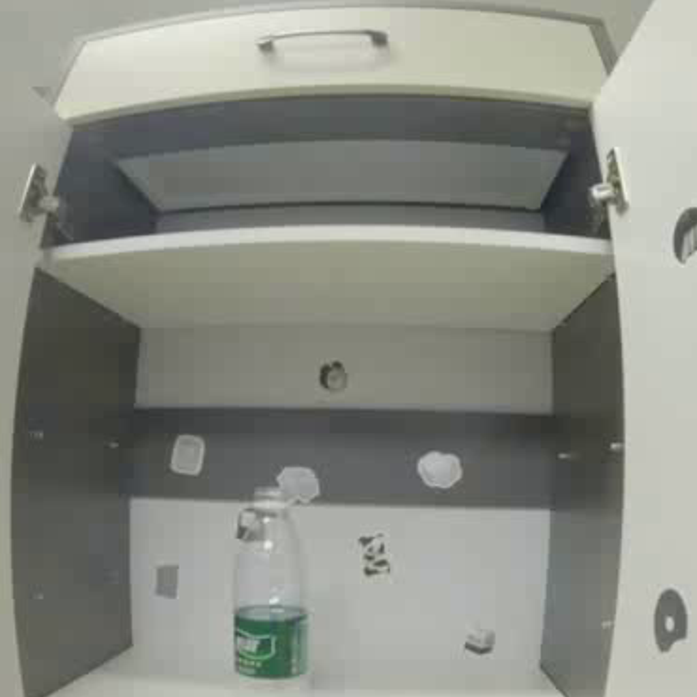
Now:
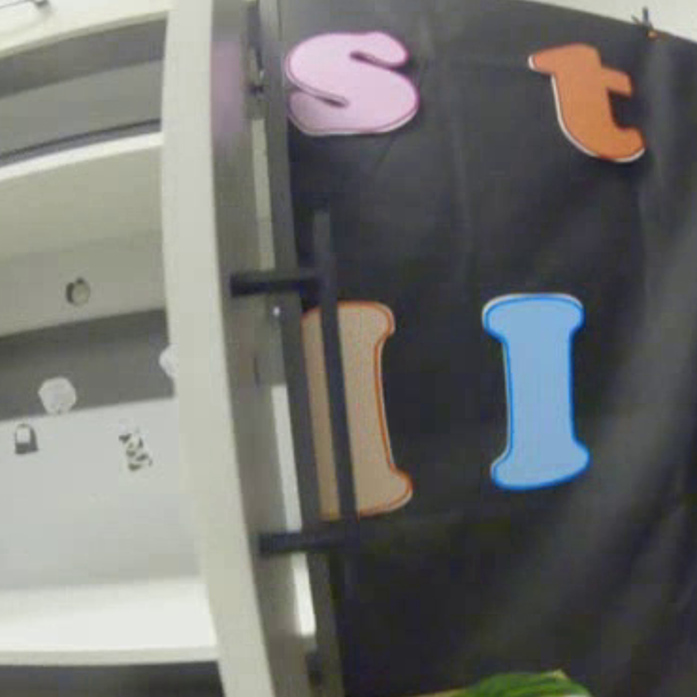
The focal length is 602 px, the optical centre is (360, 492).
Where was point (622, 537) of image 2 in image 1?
out of view
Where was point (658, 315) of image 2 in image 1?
out of view
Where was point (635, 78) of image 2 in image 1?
out of view
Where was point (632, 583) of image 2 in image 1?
out of view
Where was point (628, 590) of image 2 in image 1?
out of view
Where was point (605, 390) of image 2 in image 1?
out of view
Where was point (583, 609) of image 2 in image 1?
out of view
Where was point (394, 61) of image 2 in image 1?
hidden
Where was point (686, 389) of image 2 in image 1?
out of view
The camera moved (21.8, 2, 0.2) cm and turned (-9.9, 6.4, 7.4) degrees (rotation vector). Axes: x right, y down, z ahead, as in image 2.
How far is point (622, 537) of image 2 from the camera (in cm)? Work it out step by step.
In image 1: out of view, so can't triangulate
Depth by eye ≈ 86.3 cm
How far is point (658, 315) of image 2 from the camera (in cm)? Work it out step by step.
In image 1: out of view, so can't triangulate
Depth by eye ≈ 79.2 cm
